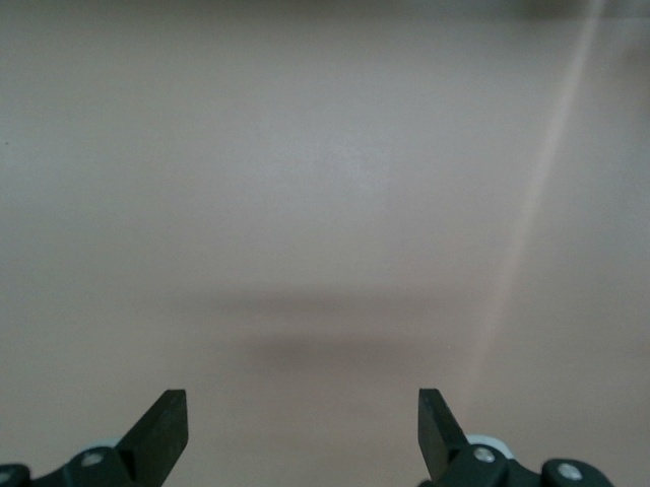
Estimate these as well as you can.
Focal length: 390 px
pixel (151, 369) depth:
594 millimeters
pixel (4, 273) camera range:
583 millimeters
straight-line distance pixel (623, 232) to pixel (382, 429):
463 millimeters
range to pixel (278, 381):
595 millimeters
